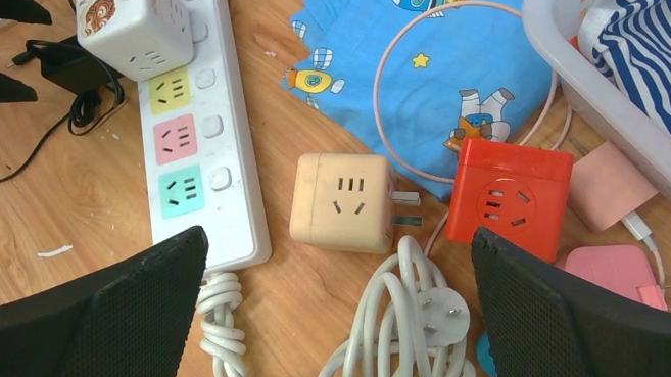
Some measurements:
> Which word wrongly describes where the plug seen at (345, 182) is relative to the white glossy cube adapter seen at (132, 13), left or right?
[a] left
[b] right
a
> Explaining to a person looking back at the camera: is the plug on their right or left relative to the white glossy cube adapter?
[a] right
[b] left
b
